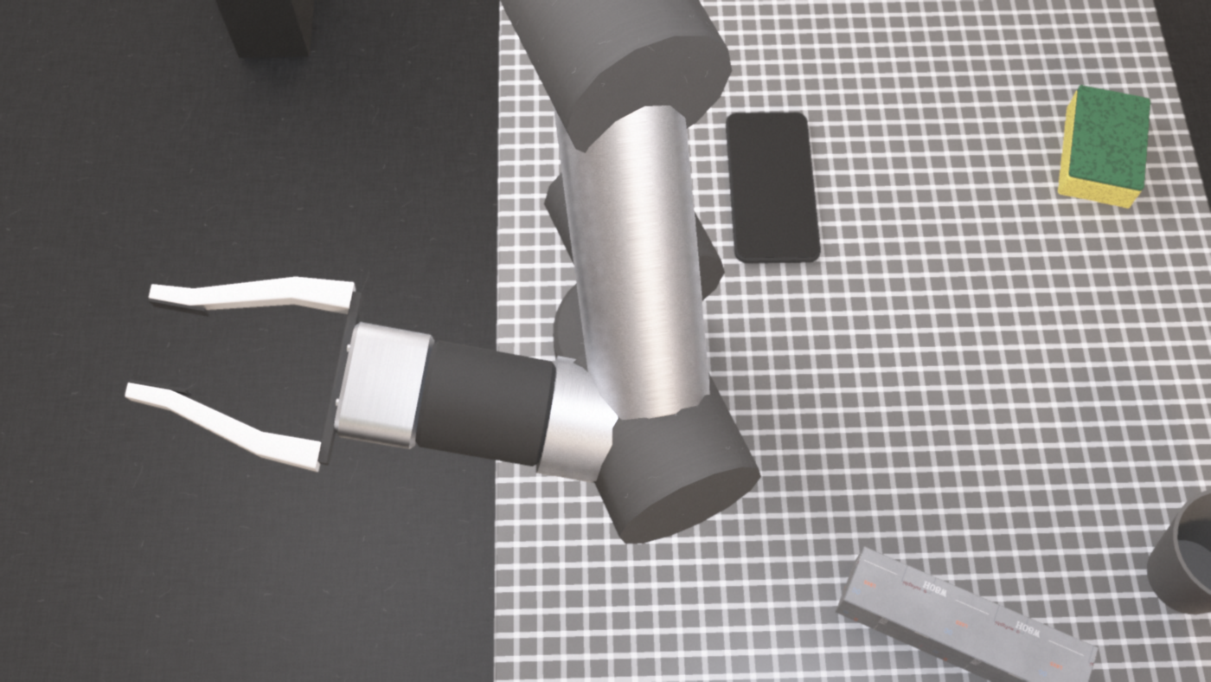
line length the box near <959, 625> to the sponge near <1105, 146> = 46.8cm
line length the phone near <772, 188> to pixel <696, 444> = 45.8cm
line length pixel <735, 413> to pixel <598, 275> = 36.9cm
